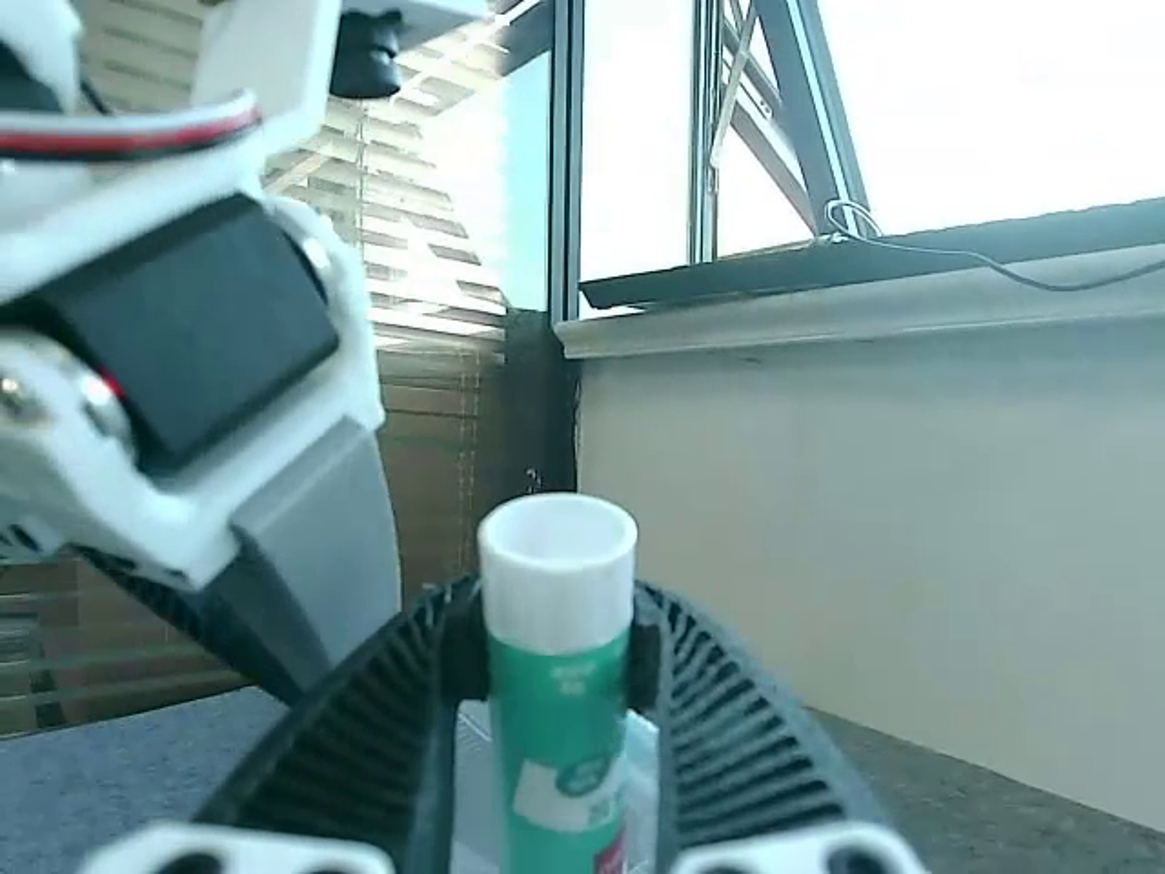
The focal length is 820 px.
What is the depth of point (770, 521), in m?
0.53
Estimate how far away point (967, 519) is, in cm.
43.3
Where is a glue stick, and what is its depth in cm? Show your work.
Position in the image: (539, 599)
Opposite edges: (492, 683), (625, 683)
Span in the image = 625 - 492 = 133 px
True span ~ 1.8 cm
Distance from the camera = focal length * true span / span in the image = 820 * 1.8 / 133 = 11.1 cm
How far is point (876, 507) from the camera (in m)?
0.47
